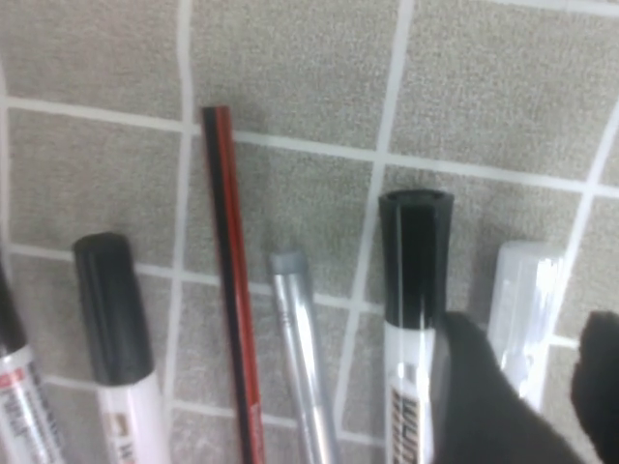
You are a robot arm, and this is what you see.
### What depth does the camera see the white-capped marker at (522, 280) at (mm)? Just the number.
145

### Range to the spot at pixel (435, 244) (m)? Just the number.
0.13

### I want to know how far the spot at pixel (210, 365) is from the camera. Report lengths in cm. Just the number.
17

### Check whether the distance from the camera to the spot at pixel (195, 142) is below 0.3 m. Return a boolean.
true

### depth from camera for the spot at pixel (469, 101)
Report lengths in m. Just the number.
0.13

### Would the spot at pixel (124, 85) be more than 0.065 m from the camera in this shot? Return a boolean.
true

